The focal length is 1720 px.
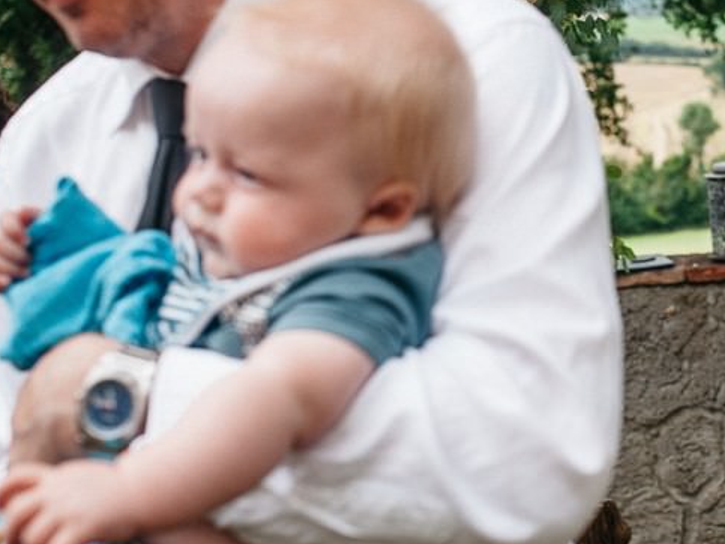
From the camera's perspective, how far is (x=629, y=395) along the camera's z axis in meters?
6.06

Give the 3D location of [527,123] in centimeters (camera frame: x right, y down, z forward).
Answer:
(13, -12, 138)

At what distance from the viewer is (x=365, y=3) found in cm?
135

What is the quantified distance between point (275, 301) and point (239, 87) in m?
0.16

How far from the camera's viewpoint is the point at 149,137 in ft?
5.32

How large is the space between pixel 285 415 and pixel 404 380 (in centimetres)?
9

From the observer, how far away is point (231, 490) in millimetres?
1257

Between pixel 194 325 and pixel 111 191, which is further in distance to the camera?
pixel 111 191

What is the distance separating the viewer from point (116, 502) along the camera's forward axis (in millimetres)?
1273

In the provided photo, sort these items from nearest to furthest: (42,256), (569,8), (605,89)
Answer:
(42,256) → (569,8) → (605,89)

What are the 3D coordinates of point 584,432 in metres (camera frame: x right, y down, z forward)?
(0.17, 0.12, 1.28)

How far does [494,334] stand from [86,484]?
0.32 meters

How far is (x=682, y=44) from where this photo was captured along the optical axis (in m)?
9.79

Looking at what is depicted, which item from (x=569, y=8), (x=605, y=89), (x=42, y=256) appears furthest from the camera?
(x=605, y=89)

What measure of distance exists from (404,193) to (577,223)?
139 millimetres

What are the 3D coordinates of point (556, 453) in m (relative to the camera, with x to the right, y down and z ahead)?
(0.14, 0.13, 1.26)

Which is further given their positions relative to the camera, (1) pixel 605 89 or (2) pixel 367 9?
(1) pixel 605 89

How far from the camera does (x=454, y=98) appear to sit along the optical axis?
4.39 feet

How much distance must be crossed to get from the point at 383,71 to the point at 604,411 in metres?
0.31

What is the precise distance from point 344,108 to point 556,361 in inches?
9.8

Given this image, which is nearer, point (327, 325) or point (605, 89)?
point (327, 325)

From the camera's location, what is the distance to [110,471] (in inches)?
50.7

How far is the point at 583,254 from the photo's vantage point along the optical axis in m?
1.34
